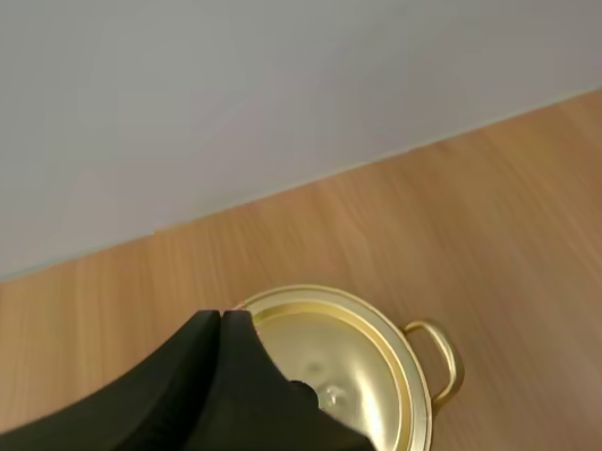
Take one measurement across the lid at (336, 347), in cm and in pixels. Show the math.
Actual size ≈ 14.5 cm
Endpoints: (276, 289), (430, 439)
Size in pixels = √((430 - 276)² + (439 - 289)²) = 215 px
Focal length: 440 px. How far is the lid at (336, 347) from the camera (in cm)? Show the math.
Distance from the camera = focal length · actual size / size in pixels = 440 · 14.5 / 215 = 29.7 cm
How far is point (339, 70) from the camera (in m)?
0.34
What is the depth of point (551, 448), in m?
0.32
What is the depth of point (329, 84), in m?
0.35
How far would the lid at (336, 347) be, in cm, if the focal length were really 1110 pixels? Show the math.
Distance from the camera = focal length · actual size / size in pixels = 1110 · 14.5 / 215 = 74.9 cm
